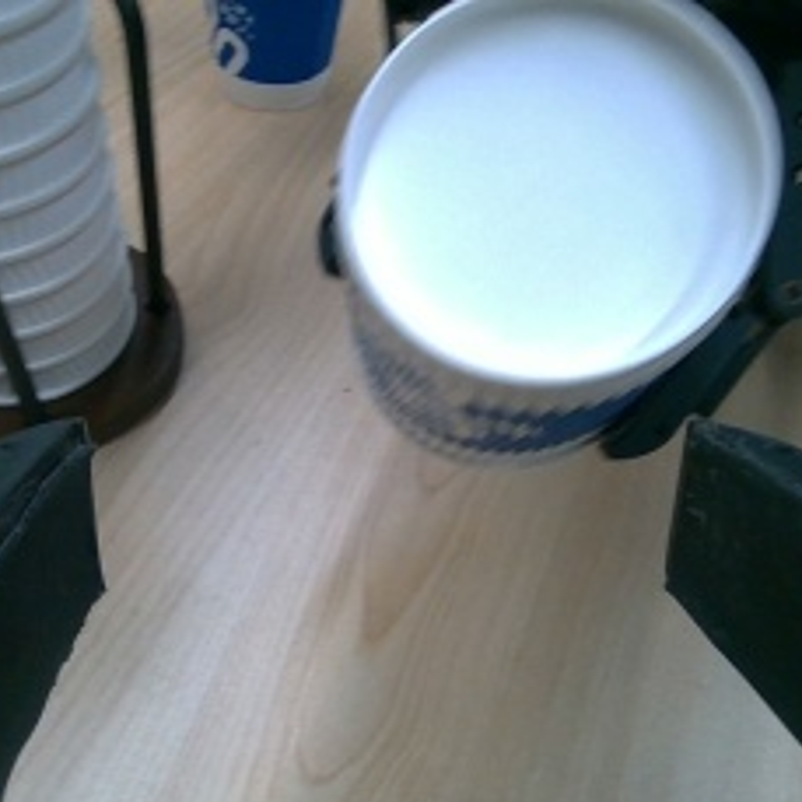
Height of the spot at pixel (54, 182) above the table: 0.089 m
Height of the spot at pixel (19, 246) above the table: 0.075 m
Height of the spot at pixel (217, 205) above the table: 0.000 m
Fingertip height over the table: 0.120 m
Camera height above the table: 0.215 m
